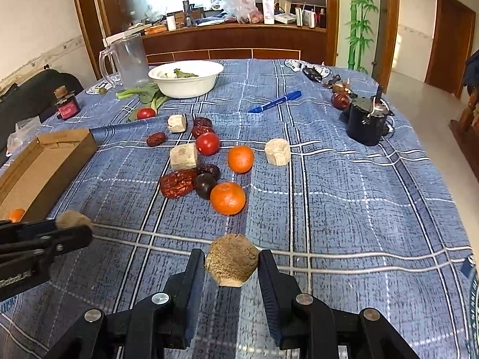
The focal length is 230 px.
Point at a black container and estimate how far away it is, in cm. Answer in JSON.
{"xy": [367, 122], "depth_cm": 25.2}
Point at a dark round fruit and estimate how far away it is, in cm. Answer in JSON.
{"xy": [205, 185], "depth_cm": 23.0}
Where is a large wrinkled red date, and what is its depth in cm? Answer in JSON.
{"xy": [179, 183], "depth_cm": 23.6}
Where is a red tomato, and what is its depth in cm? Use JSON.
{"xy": [208, 143], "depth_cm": 27.7}
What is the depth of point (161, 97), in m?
0.430
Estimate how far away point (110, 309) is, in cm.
16.3
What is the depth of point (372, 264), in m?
0.165
